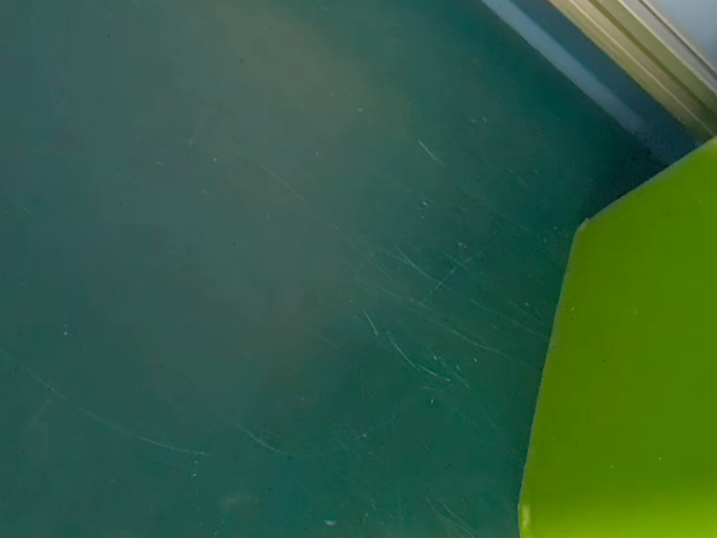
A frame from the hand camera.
camera-to-spot at pixel <95, 534> distance: 25.2 centimetres.
proximity winner the spot at pixel <328, 162> vs the spot at pixel <185, 230>: The spot at pixel <185, 230>.
the spot at pixel <444, 210> camera depth: 38.8 centimetres.
direct distance the spot at pixel <559, 152>–the spot at pixel <16, 354>: 33.8 centimetres.
the spot at pixel <559, 152> camera depth: 45.6 centimetres.
direct distance the spot at pixel <444, 210>–the spot at pixel <95, 534>: 22.7 centimetres.
distance from camera to the spot at pixel <603, 389>: 33.9 centimetres.
